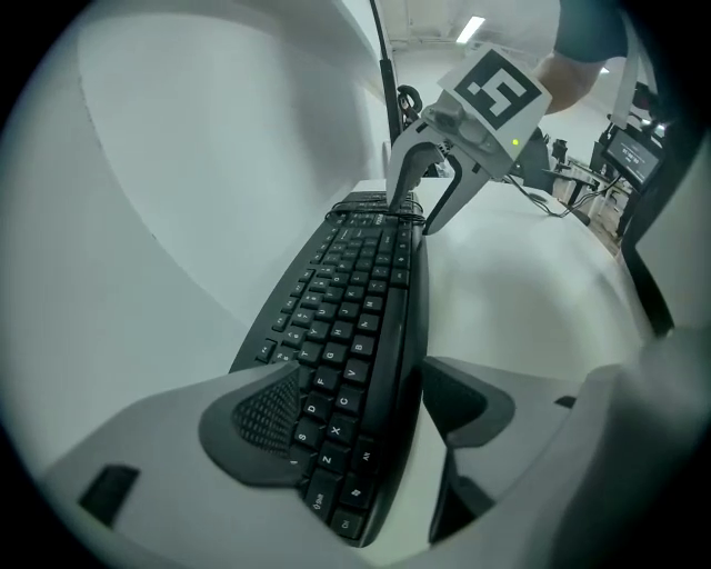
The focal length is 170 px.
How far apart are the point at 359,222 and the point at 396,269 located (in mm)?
74

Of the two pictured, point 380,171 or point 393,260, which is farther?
point 380,171

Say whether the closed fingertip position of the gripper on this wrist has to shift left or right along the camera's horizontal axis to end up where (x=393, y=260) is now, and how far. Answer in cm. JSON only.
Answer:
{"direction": "right", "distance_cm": 2.3}

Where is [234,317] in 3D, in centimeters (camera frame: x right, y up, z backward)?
(-28.4, -8.4, -33.4)

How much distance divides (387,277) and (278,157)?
497 mm

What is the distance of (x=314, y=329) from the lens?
0.111 metres

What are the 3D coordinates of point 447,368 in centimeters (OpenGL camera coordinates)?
(4.3, -4.2, -6.9)

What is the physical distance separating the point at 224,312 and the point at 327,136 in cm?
77.1

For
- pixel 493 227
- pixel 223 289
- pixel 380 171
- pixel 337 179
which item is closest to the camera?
pixel 493 227

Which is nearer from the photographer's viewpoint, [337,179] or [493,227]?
[493,227]

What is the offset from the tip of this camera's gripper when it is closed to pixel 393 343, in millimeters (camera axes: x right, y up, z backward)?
(16, 12, 5)

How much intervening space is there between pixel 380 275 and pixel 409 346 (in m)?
0.057

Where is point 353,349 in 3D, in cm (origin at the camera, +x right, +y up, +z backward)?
(-0.2, -4.4, -10.4)

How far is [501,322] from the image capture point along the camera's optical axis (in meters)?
0.151

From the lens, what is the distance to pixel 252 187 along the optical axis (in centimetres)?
33.3

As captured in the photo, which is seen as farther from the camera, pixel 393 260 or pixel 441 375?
pixel 393 260

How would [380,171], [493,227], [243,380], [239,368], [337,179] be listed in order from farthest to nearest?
[380,171]
[337,179]
[493,227]
[239,368]
[243,380]

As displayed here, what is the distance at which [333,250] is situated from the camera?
0.149 metres

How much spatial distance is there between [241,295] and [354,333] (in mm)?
361

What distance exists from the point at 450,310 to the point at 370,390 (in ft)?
0.437

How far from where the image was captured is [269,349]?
0.106 metres

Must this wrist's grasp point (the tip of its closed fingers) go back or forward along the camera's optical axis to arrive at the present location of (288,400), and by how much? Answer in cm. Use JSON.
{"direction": "back", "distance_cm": 3.8}

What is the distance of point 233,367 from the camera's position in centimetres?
10.1

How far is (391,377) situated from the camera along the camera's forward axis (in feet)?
0.313

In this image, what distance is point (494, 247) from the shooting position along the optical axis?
22.4 centimetres

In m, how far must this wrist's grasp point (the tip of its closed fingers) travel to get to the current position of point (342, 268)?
0.072

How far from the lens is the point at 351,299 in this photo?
0.122 metres
